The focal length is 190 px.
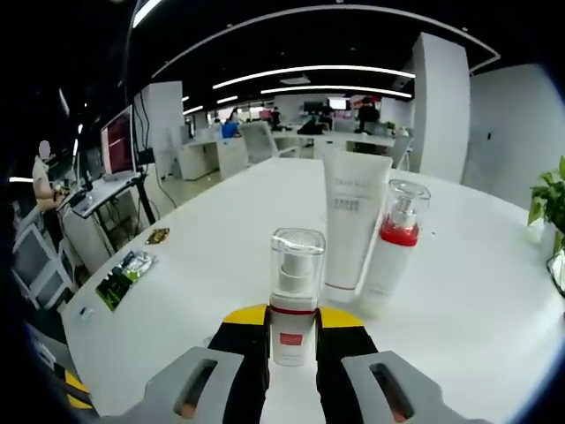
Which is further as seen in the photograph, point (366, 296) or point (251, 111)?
point (251, 111)

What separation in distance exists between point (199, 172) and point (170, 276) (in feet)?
11.345

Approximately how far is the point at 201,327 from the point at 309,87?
19.366 feet

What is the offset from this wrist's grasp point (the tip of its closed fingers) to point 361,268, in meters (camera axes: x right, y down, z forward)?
(0.061, -0.005, 0.061)

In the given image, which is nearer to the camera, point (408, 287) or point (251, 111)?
point (408, 287)

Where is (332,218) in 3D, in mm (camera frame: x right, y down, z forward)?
(35, -3, 172)

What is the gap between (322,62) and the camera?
10.720 feet

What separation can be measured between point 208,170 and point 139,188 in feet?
10.090

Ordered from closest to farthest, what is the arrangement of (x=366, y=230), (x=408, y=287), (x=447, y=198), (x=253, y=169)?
(x=366, y=230) → (x=408, y=287) → (x=447, y=198) → (x=253, y=169)

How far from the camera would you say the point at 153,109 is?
101.35 inches

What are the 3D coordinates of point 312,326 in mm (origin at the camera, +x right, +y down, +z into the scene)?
(11, 65, 102)

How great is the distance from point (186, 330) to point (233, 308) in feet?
0.248

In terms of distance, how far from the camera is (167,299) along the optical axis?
22.4 cm

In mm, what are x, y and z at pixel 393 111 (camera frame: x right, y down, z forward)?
(2818, -3130, 4110)

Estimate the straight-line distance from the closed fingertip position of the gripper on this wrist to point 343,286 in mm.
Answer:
94

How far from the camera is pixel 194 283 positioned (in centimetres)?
25.8

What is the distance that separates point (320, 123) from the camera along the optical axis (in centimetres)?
233.4

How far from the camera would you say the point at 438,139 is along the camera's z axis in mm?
1758

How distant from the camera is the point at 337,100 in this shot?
3958 mm

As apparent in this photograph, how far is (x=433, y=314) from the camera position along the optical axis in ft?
0.614

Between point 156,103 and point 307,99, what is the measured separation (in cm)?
404.2

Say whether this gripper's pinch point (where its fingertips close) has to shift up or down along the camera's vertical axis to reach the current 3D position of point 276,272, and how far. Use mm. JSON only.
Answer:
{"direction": "up", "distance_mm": 28}

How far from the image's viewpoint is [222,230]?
0.389m

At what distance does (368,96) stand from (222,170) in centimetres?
458.1

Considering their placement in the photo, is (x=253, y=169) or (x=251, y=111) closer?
(x=253, y=169)

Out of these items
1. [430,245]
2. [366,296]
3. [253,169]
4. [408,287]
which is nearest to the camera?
[366,296]

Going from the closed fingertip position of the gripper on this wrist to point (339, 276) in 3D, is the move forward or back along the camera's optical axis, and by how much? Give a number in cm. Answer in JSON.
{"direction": "forward", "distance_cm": 7.1}
